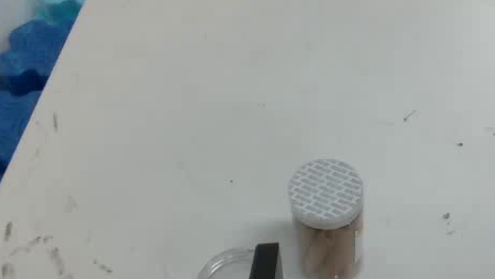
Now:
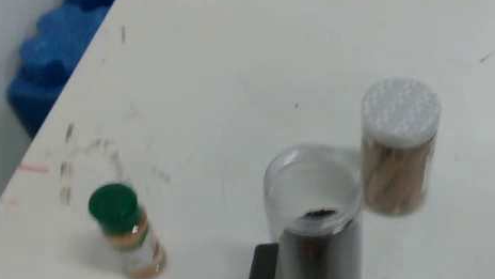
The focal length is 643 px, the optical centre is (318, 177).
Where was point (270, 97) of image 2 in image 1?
[206, 175]
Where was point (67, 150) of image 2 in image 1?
[7, 250]
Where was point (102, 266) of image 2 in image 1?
out of view
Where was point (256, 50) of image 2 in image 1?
[189, 128]
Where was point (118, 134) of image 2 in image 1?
[57, 227]
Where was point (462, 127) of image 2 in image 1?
[391, 189]
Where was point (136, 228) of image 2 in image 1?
out of view
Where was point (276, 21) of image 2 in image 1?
[207, 96]
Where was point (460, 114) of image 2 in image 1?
[388, 176]
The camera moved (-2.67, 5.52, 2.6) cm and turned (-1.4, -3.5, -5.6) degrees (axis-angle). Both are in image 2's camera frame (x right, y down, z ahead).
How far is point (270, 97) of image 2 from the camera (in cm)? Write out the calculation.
Same point in image 1: (206, 175)
Lens distortion: small
Without the rotation = (206, 175) rotated by (1.4, 3.5, 5.6) degrees = (247, 150)
Parallax in y = 150 − 97 = 53 px
Pixels from centre = 150 − 177 = -27 px
Depth = (focal length × move down − pixels from centre × move ahead) / parallax = (643 × 5.52 − (-27) × 2.6) / 53 = (3549.36 − (-70.2)) / 53 = 3619.56 / 53 = 68.3 cm
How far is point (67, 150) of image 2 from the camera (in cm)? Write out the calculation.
Same point in image 1: (7, 250)
Lens distortion: small
Without the rotation = (7, 250) rotated by (1.4, 3.5, 5.6) degrees = (50, 204)
Parallax in y = 204 − 150 = 54 px
Pixels from centre = 204 − 177 = 27 px
Depth = (focal length × move down − pixels from centre × move ahead) / parallax = (643 × 5.52 − 27 × 2.6) / 54 = (3549.36 − 70.2) / 54 = 3479.16 / 54 = 64.4 cm
